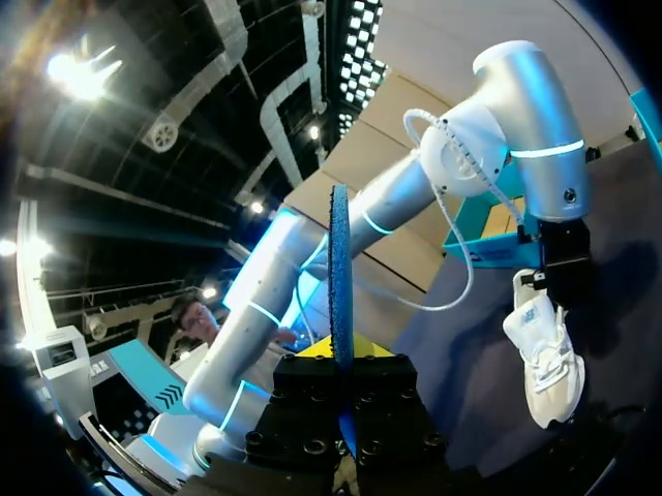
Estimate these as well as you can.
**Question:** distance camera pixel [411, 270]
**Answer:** 2.092 m

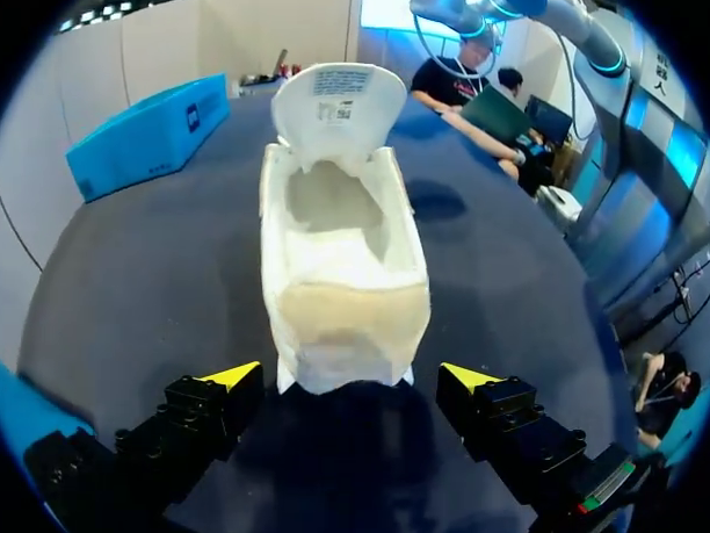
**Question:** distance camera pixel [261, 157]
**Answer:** 0.356 m

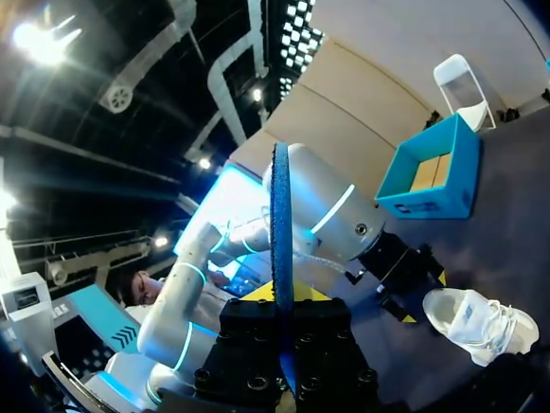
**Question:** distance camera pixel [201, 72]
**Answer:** 3.754 m

